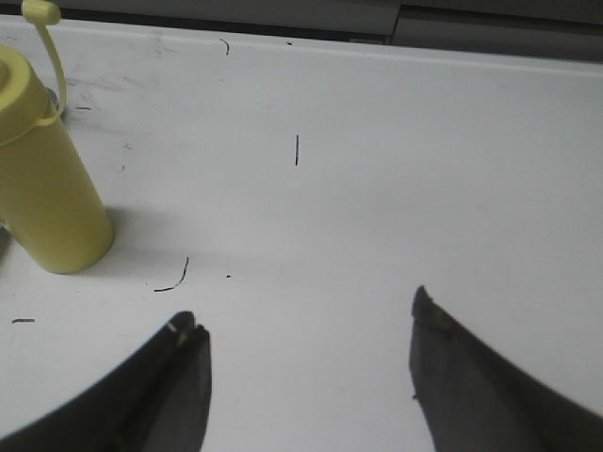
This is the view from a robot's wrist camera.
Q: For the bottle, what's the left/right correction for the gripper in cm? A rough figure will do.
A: 16 left
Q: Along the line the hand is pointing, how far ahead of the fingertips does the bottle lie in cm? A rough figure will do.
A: 18
